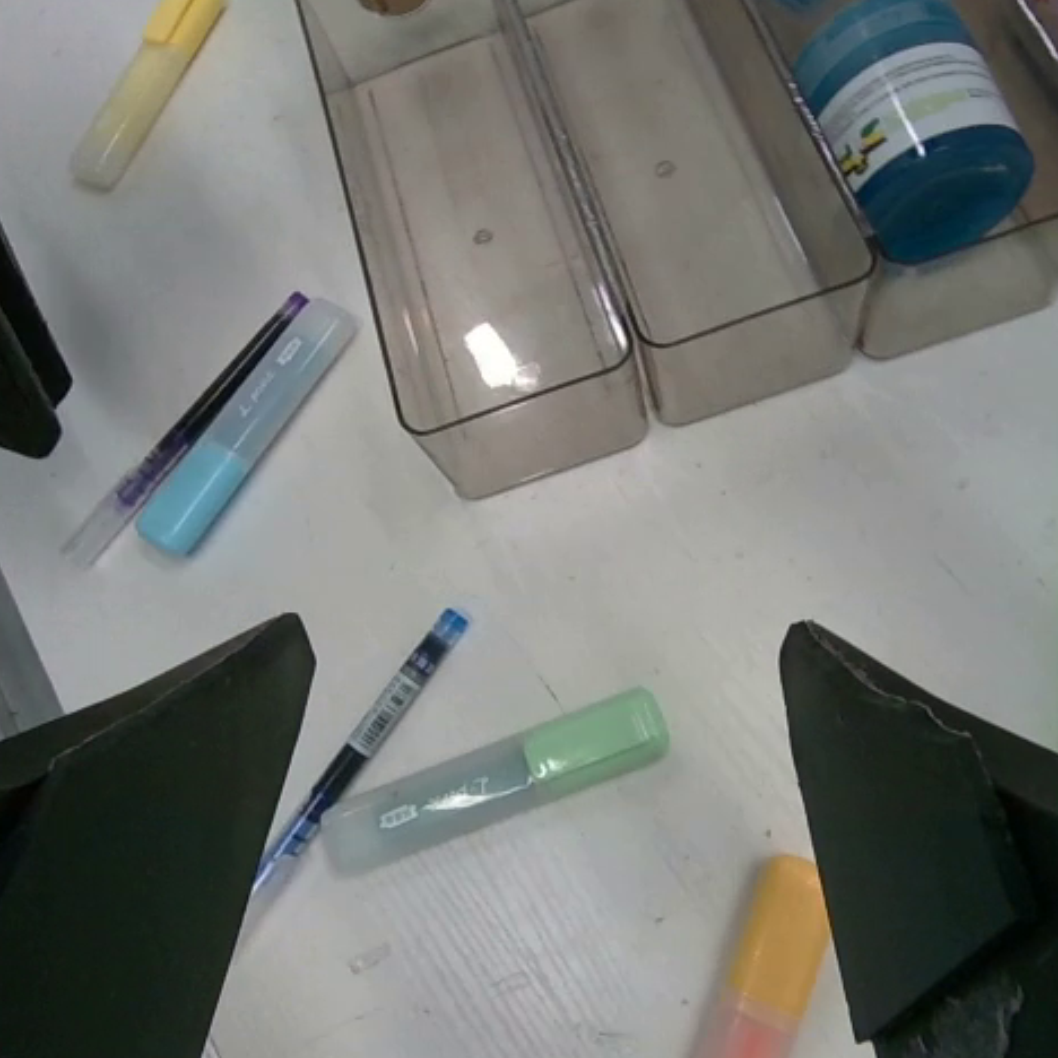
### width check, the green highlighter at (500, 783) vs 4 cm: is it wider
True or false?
False.

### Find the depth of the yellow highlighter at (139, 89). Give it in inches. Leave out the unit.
16

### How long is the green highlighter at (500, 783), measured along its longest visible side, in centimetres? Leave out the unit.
12

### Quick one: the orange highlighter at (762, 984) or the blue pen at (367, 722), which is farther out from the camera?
blue pen

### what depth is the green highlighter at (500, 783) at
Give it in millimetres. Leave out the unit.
285

